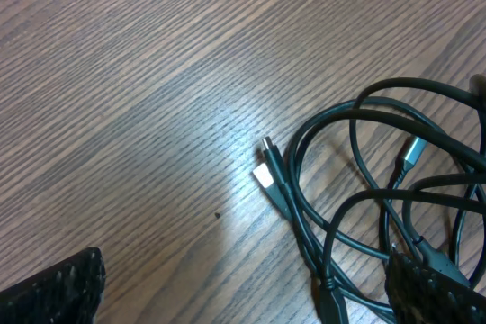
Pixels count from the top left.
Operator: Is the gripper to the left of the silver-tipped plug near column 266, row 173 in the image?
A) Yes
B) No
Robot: A
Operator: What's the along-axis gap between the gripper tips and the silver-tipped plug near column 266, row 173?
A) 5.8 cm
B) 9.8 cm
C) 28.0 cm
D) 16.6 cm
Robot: B
